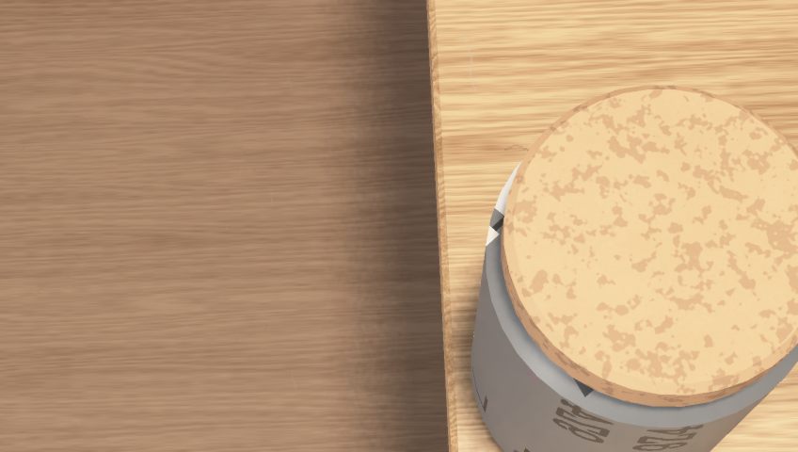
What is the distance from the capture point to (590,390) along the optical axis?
31.0 centimetres

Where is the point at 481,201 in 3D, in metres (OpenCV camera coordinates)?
(0.025, -0.007, 0.440)

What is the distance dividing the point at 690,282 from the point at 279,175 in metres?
0.859

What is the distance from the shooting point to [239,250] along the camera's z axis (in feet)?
3.685

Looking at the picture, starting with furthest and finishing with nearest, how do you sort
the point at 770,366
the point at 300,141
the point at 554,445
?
the point at 300,141, the point at 554,445, the point at 770,366

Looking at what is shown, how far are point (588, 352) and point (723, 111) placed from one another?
6.3 centimetres

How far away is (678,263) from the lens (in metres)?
0.302

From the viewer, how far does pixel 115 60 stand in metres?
1.180

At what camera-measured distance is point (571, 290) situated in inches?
11.83

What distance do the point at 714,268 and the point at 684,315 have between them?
0.012m

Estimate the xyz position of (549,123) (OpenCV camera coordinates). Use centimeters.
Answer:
(4.7, -3.2, 44.8)

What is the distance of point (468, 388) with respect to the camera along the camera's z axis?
420 mm

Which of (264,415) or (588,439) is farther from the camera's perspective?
(264,415)

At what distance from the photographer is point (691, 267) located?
0.990 feet

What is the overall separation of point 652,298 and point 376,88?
0.881 metres

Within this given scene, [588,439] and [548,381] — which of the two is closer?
[548,381]

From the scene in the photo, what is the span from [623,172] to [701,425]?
0.189 feet

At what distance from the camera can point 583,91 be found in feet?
1.481

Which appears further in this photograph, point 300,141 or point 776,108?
point 300,141

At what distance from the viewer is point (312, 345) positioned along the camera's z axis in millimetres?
1097

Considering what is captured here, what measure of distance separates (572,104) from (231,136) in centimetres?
73.2

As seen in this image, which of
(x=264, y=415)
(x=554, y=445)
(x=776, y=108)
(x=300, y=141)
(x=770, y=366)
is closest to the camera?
(x=770, y=366)

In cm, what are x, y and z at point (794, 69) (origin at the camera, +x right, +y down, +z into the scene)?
(12.5, -4.9, 45.3)
